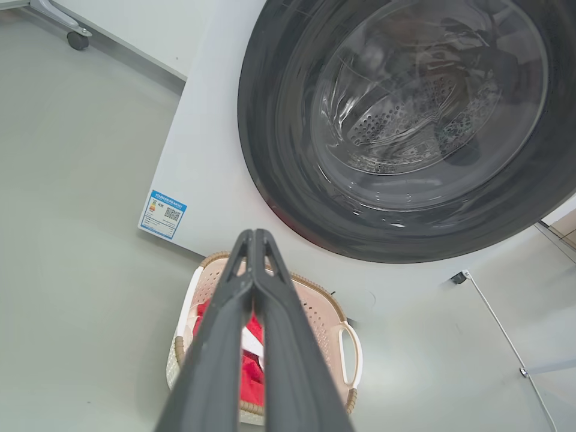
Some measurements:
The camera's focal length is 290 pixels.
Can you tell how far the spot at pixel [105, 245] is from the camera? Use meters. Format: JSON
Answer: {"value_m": 0.539}
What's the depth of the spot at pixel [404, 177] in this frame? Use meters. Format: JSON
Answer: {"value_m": 0.522}
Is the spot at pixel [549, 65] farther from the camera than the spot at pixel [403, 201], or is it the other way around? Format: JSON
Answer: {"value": "spot at pixel [403, 201]"}
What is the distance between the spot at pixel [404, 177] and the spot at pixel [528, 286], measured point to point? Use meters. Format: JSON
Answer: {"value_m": 1.833}
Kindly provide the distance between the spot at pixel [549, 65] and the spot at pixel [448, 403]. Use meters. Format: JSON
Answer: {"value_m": 0.818}
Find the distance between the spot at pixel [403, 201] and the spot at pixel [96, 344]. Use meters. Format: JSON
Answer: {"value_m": 0.558}
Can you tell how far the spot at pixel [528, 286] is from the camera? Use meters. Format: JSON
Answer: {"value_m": 1.819}
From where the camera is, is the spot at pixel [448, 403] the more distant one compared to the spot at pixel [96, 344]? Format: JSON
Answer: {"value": true}
